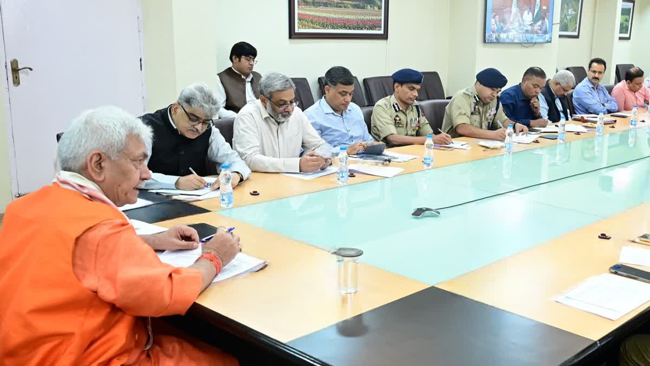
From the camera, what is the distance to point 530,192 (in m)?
3.00

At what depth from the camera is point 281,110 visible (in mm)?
3455

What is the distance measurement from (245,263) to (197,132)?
132 cm

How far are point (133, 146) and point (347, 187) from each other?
5.05ft

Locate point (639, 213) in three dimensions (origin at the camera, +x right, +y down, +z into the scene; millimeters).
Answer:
(1309, 129, 2502)

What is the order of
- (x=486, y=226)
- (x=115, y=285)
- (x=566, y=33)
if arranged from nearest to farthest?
(x=115, y=285), (x=486, y=226), (x=566, y=33)

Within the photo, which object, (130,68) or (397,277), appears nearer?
(397,277)

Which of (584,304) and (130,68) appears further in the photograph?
(130,68)

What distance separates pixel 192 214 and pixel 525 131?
3.19 meters

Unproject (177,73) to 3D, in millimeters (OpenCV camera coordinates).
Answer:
(-1177, -875, 4809)

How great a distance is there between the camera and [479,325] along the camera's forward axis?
1468 mm

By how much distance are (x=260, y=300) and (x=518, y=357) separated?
26.4 inches

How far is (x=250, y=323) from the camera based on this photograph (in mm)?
1479

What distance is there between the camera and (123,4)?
498 cm

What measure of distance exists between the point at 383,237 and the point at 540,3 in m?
7.36

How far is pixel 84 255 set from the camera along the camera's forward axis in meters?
1.41

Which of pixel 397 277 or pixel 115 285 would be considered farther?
pixel 397 277

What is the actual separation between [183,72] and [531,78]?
9.68 feet

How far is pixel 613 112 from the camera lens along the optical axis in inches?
283

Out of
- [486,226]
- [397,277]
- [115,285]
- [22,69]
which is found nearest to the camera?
[115,285]

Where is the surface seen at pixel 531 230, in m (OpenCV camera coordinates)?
(0.80, 0.19, 2.34)

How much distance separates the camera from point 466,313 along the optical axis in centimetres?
154

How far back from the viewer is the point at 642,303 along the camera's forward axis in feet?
5.25
